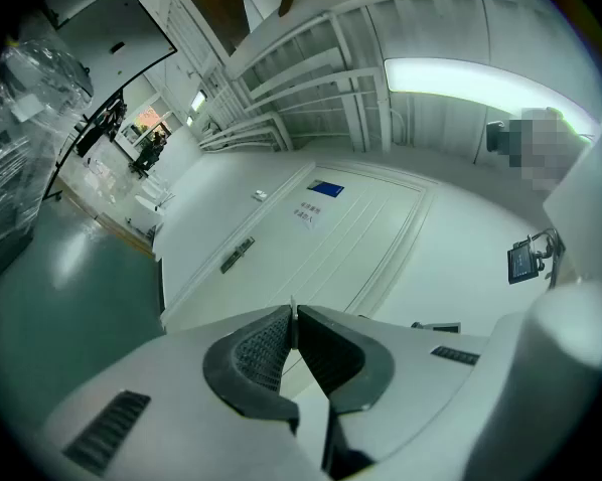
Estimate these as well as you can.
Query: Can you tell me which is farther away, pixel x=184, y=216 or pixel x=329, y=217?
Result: Pixel x=184, y=216 sits farther back.
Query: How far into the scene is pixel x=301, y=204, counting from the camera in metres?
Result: Maybe 1.11 m.
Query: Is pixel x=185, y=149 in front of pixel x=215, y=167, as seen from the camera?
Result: nope
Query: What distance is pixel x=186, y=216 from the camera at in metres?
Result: Pixel x=186, y=216 sits about 1.93 m away.
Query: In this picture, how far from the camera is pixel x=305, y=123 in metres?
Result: The depth is 1.63 m.
